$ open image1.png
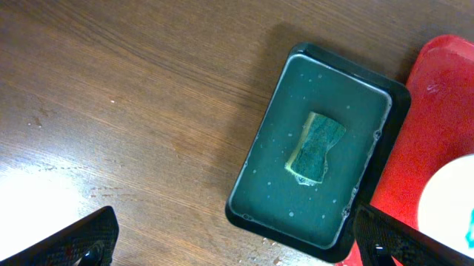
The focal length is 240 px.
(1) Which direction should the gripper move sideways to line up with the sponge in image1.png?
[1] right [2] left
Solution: 1
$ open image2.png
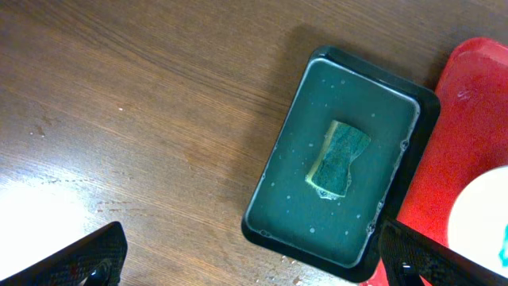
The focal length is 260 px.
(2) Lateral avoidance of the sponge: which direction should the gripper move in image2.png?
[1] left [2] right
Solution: 1
